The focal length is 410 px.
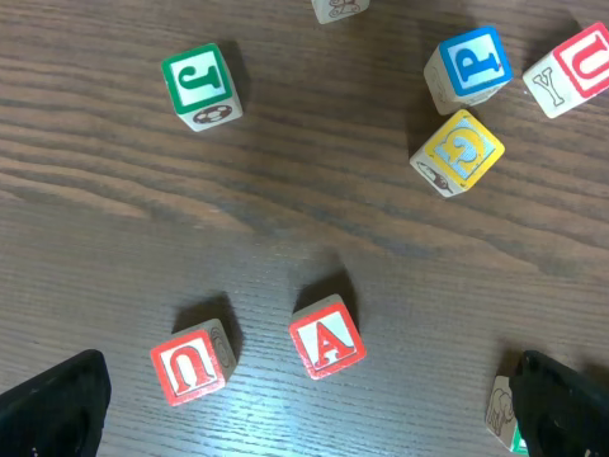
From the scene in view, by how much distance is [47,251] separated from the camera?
0.23m

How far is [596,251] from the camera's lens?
8.94 inches

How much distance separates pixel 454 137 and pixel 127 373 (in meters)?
0.22

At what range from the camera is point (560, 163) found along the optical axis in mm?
229

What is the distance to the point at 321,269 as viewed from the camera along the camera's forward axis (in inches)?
9.08

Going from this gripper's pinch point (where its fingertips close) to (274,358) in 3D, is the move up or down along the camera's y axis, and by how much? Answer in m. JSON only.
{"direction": "down", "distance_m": 0.038}

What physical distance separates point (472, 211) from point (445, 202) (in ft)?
0.05

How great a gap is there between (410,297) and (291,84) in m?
0.14

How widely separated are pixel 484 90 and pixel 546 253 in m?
0.10

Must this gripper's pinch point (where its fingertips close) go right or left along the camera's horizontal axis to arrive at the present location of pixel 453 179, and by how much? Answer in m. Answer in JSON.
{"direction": "right", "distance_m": 0.074}

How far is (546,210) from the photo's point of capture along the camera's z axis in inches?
9.00

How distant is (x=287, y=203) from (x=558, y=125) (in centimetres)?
15.9

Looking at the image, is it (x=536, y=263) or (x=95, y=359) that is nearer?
(x=95, y=359)

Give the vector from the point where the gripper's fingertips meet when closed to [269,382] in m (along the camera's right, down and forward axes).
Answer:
(-0.019, 0.052, 0.134)

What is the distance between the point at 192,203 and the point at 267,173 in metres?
0.05

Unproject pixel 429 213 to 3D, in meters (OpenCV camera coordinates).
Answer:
(0.070, -0.008, 0.230)

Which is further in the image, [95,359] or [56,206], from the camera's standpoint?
[56,206]

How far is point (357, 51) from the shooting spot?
0.770 ft

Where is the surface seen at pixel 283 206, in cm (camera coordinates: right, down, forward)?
(-1.2, -1.2, 23.2)

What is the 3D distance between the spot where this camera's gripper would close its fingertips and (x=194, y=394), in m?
0.13

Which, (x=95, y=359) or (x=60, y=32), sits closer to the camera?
(x=95, y=359)

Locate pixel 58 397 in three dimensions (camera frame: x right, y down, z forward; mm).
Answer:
(-48, 33, 80)

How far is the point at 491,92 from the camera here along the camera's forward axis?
212 mm

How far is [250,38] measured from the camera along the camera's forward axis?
0.776ft

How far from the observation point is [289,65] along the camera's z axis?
0.23 meters
